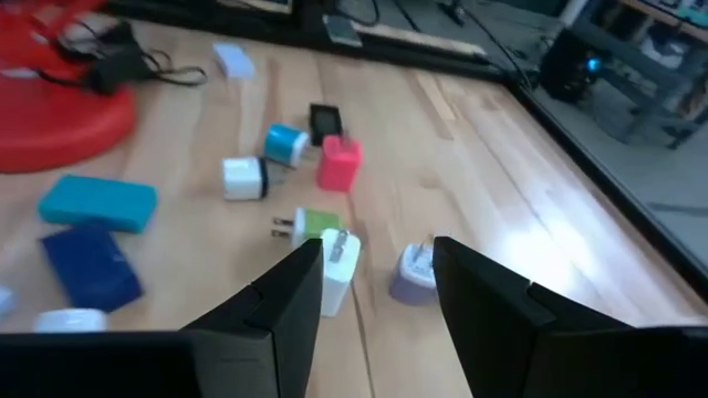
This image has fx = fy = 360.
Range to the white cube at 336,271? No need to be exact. Around 221 mm
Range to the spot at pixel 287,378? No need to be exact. Around 69 mm
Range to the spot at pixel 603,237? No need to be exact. Around 390 mm
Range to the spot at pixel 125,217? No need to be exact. Around 243 mm
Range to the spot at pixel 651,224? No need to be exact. Around 408 mm
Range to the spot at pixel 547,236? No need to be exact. Around 367 mm
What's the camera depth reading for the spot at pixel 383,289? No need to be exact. Around 272 mm
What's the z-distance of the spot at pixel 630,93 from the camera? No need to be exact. Around 2825 mm
